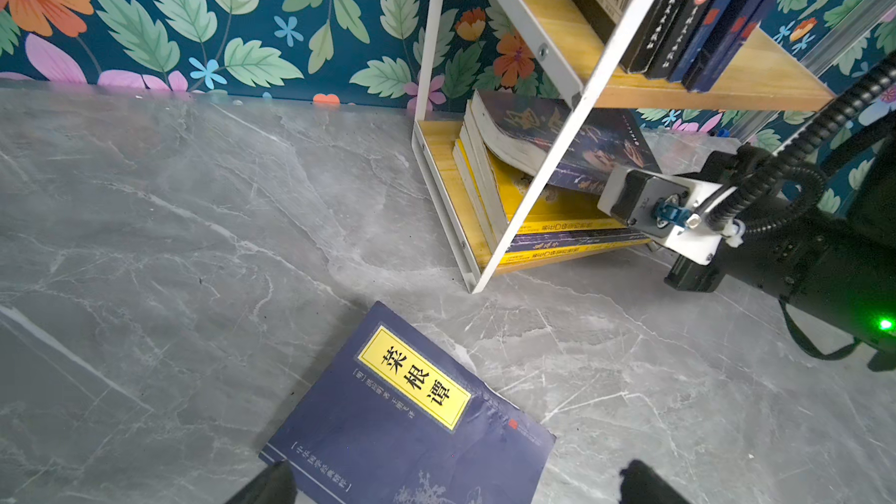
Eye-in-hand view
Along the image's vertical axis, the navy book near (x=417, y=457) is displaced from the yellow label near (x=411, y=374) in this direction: down.
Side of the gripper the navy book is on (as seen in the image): left
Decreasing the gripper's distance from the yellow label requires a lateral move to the left.
